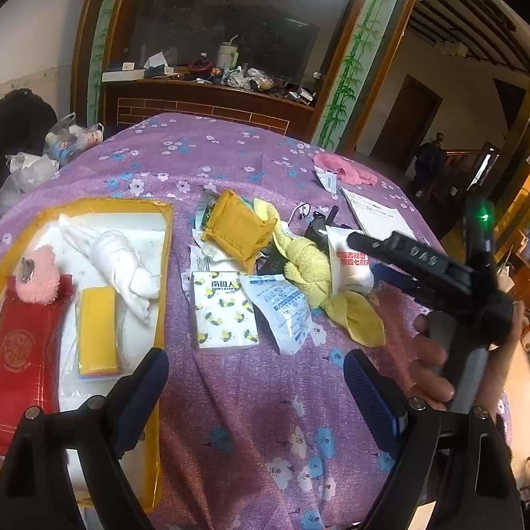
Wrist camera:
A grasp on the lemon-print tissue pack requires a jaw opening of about 5 centimetres.
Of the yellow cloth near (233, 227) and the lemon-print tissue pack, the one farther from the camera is the yellow cloth.
